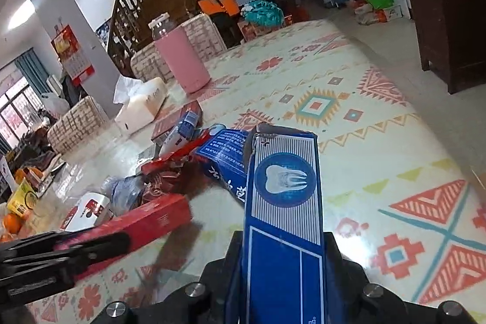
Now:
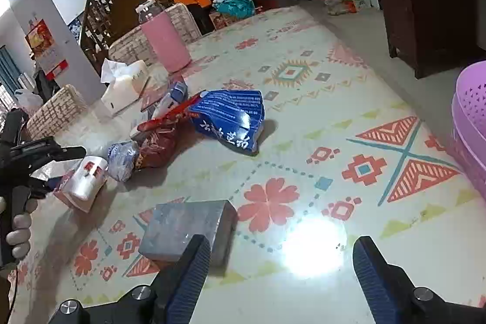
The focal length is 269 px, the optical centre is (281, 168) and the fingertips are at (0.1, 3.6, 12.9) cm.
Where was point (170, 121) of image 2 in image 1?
[175, 164]
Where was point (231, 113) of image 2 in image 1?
[241, 162]
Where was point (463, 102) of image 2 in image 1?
out of view
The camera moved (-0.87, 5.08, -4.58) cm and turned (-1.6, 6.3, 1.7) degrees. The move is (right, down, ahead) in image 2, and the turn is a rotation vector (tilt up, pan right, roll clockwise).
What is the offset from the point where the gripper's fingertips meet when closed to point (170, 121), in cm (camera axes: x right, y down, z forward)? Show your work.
In image 1: (175, 164)
Lens distortion: too large to triangulate
Estimated depth ~ 31.5 cm
Right of the camera ~ -13.9 cm
Down from the camera ~ -6.0 cm
From the fingertips = (right, down, depth) - fingertips = (-13.9, -6.0, 31.5) - (0.1, 3.6, 12.9) = (-14.0, -9.6, 18.6) cm
Between the fingers? no
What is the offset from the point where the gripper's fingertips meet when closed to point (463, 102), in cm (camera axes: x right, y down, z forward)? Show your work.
In image 1: out of view, so can't triangulate
Estimated depth ~ 23.3 cm
Right of the camera ~ 19.6 cm
Down from the camera ~ -7.1 cm
From the fingertips = (right, down, depth) - fingertips = (19.6, -7.1, 23.3) - (0.1, 3.6, 12.9) = (19.5, -10.7, 10.4) cm
Between the fingers? no
